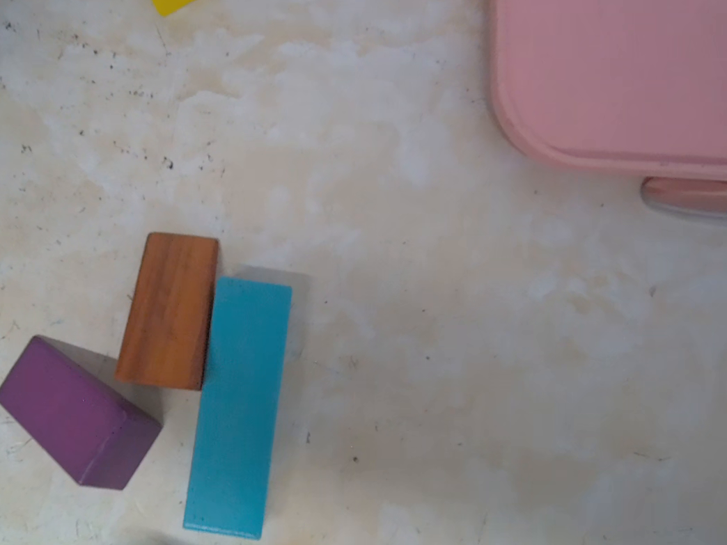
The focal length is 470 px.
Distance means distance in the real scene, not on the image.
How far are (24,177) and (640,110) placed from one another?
0.262 metres

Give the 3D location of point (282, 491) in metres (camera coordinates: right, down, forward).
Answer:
(-0.032, 0.080, 0.173)

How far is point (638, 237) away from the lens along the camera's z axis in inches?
9.04

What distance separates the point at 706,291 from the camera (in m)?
0.230

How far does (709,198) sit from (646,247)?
0.032 m

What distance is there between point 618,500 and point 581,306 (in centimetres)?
7.3

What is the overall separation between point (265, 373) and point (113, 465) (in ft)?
0.213

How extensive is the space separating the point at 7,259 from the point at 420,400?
178 millimetres

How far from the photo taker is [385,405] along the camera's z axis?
0.190 metres

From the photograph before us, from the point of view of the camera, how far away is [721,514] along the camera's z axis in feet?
0.689

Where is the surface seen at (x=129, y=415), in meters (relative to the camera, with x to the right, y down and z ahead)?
(-0.082, 0.047, 0.148)

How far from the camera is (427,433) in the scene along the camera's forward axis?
0.626 ft

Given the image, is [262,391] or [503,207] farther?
[503,207]

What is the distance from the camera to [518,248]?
217 mm

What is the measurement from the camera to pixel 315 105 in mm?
212

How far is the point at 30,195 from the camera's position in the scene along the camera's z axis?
0.176 meters

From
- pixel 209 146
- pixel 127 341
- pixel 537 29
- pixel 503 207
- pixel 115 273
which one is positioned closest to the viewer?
pixel 127 341

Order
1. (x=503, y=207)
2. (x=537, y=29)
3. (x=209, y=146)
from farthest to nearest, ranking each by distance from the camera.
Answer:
1. (x=537, y=29)
2. (x=503, y=207)
3. (x=209, y=146)

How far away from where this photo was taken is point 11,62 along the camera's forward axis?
18.7cm

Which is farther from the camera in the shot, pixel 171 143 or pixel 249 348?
pixel 171 143

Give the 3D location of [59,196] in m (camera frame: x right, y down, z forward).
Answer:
(-0.127, -0.031, 0.179)

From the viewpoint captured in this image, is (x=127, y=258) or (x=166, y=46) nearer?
(x=127, y=258)

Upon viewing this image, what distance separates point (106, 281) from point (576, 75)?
215mm
